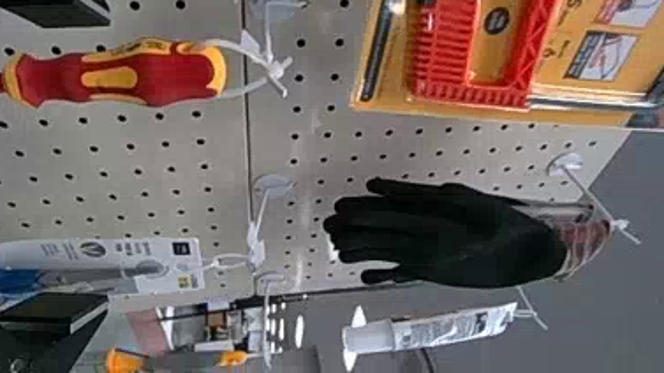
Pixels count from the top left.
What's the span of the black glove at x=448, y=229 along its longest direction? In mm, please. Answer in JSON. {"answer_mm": 190}
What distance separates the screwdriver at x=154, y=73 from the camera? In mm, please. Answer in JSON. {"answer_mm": 175}
